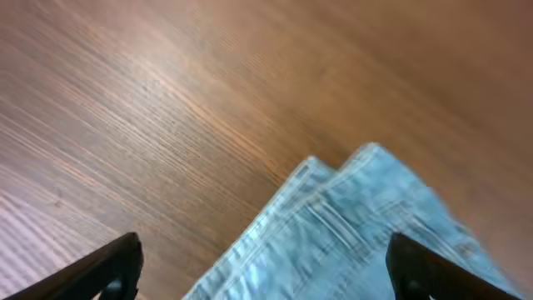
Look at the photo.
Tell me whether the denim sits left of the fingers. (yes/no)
no

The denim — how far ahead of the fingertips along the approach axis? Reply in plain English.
The denim is 8.1 centimetres ahead.

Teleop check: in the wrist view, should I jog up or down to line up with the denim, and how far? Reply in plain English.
Around 9.1 centimetres down, I think.

